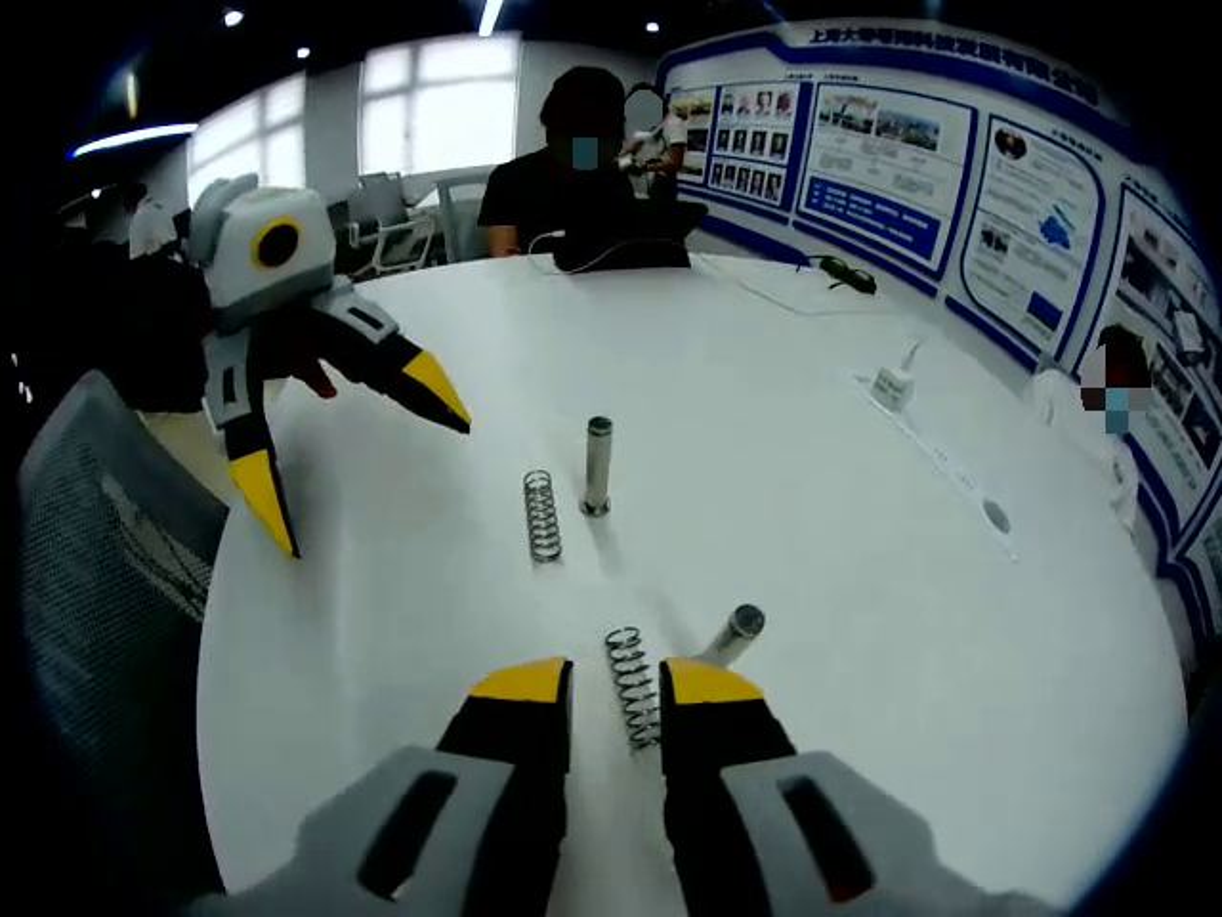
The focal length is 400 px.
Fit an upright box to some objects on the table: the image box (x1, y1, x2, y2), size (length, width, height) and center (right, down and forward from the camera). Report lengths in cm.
- silver metal pin: [580, 416, 613, 518], [1.3, 0.9, 5.7], [-0.6, 0.7, 20.0] cm

